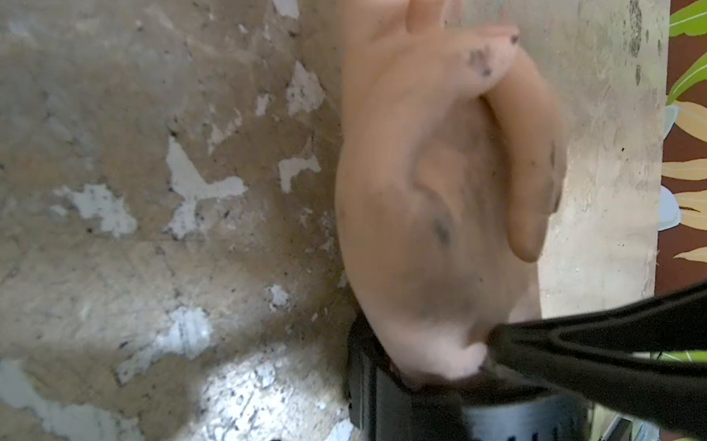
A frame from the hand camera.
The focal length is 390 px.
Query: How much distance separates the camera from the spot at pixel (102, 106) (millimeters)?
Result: 92 millimeters
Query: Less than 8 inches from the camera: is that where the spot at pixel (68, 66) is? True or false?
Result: true
